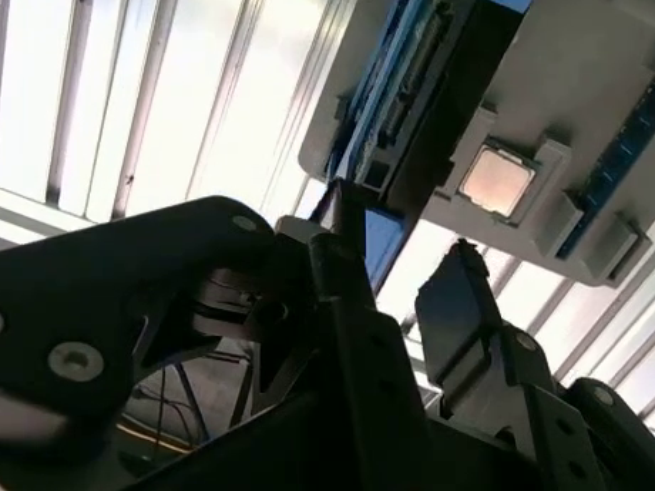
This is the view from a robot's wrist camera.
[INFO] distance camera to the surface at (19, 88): 33 cm
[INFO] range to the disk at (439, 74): 15 cm
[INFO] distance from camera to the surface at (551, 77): 29 cm
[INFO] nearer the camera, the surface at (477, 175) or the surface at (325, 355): The surface at (325, 355)
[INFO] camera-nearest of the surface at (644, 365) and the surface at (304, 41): The surface at (304, 41)
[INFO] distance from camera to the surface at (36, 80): 32 cm
